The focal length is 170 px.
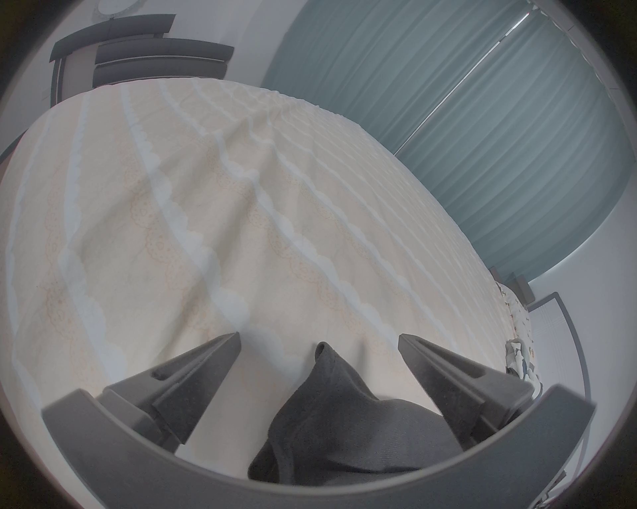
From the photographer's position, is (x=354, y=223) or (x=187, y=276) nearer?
(x=187, y=276)

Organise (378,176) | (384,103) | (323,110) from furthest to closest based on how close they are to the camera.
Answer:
(384,103)
(323,110)
(378,176)

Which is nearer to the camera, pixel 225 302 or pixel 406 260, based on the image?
pixel 225 302

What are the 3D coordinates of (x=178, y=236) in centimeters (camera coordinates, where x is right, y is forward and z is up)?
(-9.2, 9.4, 1.2)

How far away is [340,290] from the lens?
0.469ft

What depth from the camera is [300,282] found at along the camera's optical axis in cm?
12.7

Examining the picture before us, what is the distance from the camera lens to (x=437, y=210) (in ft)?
2.116

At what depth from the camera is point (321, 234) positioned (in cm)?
16.8

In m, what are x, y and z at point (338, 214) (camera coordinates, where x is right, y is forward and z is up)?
(0.025, 0.203, 0.047)

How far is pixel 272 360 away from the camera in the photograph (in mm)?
87

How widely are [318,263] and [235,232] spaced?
71 millimetres

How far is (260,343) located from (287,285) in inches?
1.72

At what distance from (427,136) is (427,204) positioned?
93.9 cm

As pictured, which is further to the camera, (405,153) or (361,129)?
(405,153)

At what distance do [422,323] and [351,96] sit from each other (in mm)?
1712

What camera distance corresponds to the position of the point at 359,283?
15.9 cm

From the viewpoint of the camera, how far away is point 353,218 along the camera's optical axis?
0.215 m

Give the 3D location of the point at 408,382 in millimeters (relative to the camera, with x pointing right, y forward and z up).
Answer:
(84, 125, -119)

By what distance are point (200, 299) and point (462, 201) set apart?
1.658m

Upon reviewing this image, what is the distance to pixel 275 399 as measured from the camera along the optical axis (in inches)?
2.95

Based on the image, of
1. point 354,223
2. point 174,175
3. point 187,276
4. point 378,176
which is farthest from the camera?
point 378,176

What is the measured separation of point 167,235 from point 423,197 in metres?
0.767

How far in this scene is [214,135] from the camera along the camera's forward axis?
0.472ft
